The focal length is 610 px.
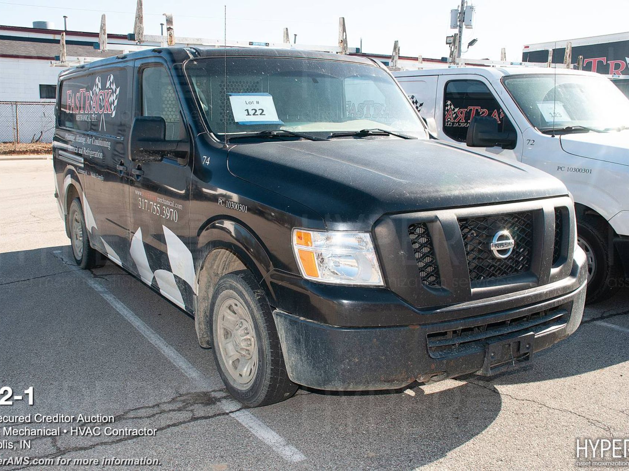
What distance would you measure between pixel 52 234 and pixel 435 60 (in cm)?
2524

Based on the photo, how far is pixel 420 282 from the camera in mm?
3028

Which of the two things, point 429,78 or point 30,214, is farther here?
point 30,214

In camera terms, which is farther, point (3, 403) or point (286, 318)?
point (3, 403)

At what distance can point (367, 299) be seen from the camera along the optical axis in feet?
9.67

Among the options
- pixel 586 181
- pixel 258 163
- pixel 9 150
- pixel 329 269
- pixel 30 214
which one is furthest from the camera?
pixel 9 150

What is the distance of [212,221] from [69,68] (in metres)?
4.80

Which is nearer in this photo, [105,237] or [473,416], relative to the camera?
[473,416]

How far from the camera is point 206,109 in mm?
4053

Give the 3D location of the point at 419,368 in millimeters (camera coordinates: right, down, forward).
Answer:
(526, 666, 3038)

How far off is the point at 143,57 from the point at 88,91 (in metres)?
1.69

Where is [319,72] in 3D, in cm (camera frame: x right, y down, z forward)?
(4, -124, 460)

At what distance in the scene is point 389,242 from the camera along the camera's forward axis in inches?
117

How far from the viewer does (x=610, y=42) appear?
55.2 ft

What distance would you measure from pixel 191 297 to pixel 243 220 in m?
0.98

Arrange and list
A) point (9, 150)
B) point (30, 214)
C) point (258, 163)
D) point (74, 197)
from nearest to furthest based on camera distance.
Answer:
1. point (258, 163)
2. point (74, 197)
3. point (30, 214)
4. point (9, 150)

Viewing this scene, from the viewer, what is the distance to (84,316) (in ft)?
17.8

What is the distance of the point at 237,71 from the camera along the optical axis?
424 cm

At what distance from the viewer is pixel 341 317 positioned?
293 cm

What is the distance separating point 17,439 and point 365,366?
1.98m

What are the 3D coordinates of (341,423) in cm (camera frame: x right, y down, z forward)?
(16, 111, 357)

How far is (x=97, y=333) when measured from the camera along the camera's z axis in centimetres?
496

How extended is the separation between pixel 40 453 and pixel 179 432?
0.73 metres
